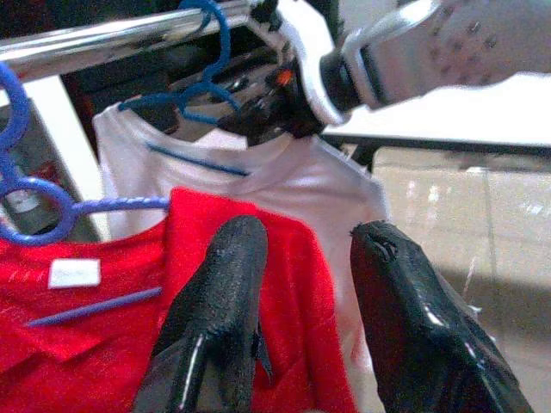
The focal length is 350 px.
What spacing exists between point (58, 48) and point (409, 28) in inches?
7.77

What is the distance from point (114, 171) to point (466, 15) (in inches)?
12.73

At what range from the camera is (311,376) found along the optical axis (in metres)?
0.333

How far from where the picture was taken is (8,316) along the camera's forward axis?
0.218 meters

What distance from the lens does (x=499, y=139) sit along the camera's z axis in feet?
1.711

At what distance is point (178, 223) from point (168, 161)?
147mm

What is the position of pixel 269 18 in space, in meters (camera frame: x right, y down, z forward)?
(-0.006, -0.137, 0.256)

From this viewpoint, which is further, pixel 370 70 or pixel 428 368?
pixel 370 70

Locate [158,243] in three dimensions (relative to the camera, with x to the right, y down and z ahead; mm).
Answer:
(-88, 27, 257)

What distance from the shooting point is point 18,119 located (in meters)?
0.164

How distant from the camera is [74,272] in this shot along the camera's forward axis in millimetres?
230

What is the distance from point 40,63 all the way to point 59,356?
0.596ft

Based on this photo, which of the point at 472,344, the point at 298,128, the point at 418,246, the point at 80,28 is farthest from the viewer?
the point at 298,128

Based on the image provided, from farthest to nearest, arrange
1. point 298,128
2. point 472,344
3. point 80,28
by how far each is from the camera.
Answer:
point 298,128, point 80,28, point 472,344

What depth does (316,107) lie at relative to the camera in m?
0.255

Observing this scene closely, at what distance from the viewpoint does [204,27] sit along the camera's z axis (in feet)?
0.926

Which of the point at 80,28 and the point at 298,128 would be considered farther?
the point at 298,128

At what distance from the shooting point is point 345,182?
1.059 feet

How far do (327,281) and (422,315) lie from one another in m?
0.240

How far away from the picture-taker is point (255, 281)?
0.077 meters

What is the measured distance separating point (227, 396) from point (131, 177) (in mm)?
333

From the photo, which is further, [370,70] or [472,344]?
[370,70]

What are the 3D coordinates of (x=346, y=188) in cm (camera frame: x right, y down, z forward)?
(6.3, -1.6, 32.5)
